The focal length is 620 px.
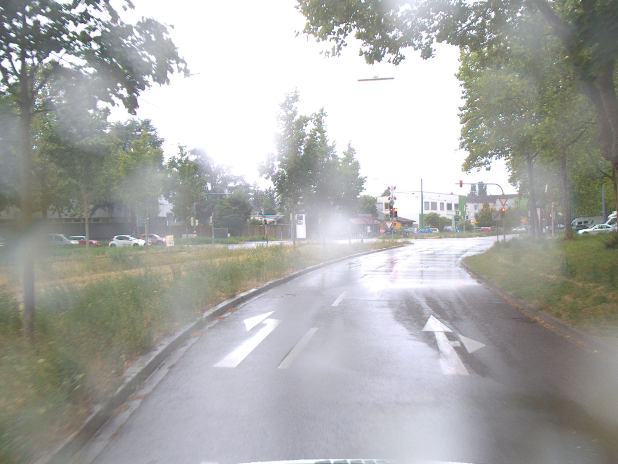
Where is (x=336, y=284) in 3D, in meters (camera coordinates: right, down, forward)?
(0.79, 1.42, 17.82)

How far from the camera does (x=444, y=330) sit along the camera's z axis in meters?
9.84

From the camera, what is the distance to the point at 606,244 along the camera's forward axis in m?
22.4

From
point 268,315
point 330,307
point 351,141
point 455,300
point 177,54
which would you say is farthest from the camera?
point 351,141

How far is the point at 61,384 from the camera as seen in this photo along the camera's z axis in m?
5.11

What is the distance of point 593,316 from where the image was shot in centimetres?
997

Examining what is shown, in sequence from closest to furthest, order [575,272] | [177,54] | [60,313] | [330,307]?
[177,54]
[60,313]
[330,307]
[575,272]

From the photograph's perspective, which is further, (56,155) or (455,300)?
(56,155)

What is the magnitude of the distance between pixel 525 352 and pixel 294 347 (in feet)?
10.1

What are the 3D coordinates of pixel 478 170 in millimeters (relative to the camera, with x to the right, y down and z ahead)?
(12643, -4384, 46114)

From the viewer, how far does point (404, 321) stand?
10.9 metres

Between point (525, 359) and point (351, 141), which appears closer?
point (525, 359)

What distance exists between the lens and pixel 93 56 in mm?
6497

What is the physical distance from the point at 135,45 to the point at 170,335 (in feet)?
12.3

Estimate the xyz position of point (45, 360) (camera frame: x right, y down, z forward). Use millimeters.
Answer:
(-2291, 1061, 5517)

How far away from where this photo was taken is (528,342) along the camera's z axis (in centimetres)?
898

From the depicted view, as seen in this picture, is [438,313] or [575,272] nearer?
[438,313]

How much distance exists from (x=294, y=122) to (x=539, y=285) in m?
14.3

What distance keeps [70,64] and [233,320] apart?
213 inches

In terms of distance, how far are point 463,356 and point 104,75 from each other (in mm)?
5256

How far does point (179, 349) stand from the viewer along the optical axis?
8.20m

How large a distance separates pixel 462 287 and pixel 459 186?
40970mm

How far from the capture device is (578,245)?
27.5 meters
